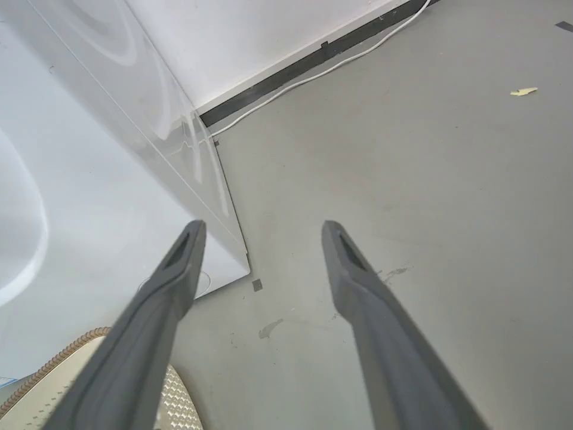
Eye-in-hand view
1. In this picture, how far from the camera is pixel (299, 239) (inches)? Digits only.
21.9
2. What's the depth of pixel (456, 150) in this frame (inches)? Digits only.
22.0
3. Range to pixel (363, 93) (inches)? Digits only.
28.4
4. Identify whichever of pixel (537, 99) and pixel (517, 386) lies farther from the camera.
pixel (537, 99)
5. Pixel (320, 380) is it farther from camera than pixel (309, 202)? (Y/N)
N
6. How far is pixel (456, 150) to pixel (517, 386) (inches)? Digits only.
14.9
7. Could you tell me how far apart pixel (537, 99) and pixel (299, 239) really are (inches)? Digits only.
20.0
